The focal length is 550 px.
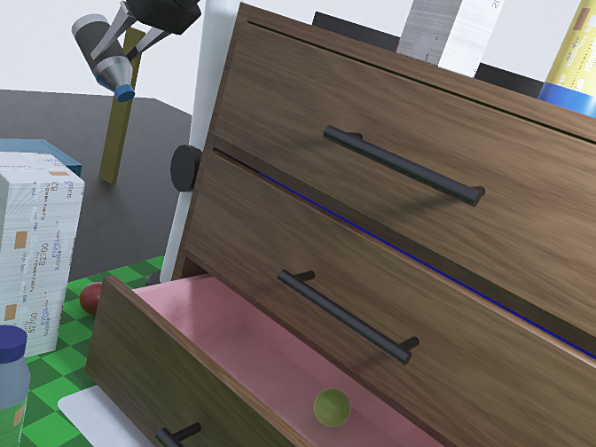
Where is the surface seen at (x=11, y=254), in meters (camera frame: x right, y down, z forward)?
(-0.264, 0.028, 0.509)

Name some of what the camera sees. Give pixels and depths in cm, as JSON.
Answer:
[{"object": "box", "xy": [19, 247], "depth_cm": 51.2}, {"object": "ball", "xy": [332, 407], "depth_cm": 56.8}]

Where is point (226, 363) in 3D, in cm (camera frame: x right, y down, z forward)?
(-8.2, 16.1, 63.7)

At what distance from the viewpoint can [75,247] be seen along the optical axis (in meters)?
2.730

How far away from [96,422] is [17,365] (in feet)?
0.450

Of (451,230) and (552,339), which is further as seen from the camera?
(451,230)

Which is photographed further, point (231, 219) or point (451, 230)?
point (231, 219)

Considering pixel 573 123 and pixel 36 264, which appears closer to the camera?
pixel 573 123

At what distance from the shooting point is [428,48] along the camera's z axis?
19.97 inches

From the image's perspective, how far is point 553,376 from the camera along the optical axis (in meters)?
0.367

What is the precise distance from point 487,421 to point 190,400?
0.235 m

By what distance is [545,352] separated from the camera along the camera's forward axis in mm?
369

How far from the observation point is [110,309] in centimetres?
51.9

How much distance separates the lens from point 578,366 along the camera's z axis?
357 mm

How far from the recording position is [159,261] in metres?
0.853

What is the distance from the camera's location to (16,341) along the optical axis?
407mm

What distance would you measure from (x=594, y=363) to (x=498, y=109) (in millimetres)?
326

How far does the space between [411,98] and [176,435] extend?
0.318 m
